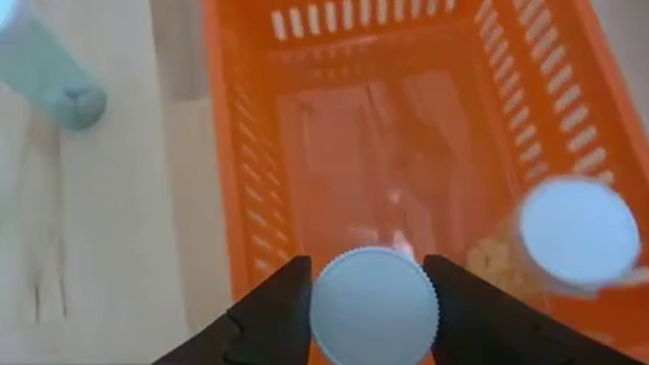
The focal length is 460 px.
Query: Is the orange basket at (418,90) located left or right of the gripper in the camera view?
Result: right
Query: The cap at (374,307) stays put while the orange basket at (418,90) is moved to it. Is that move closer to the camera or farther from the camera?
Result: closer
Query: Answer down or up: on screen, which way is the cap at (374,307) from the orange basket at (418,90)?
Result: down
